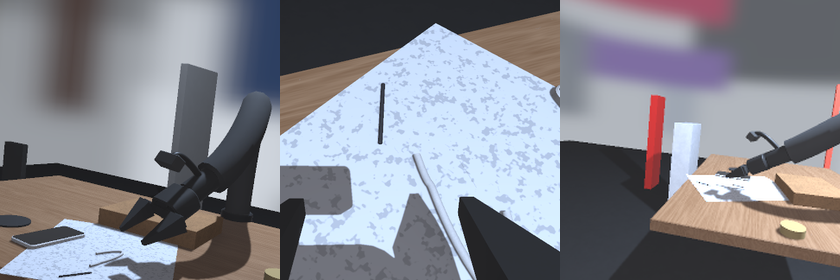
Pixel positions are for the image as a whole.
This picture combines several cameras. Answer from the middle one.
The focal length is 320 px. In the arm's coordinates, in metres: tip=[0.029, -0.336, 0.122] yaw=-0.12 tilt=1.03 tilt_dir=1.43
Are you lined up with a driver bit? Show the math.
Driver bit: at (381, 114)
Spot straight below the gripper: (378, 247)
Error right in the picture ≈ 0.003 m
Error up in the picture ≈ 0.098 m
Picture right, in the arm's axes = (cos(yaw), sin(yaw)) = (cos(-0.12), sin(-0.12)) = (0.993, -0.120)
Picture up, in the arm's axes = (-sin(yaw), cos(yaw)) = (0.120, 0.993)
Move = error right × picture right + error up × picture up = 0.003 × (0.993, -0.120) + 0.098 × (0.120, 0.993) = (0.015, 0.097) m
Goal = tip + move = (0.029, -0.336) + (0.015, 0.097) = (0.044, -0.239) m
Distance to move = √(0.015² + 0.097²) = 0.098 m
Lined up (within 0.02 m)? 0.098 ≥ 0.02, so no
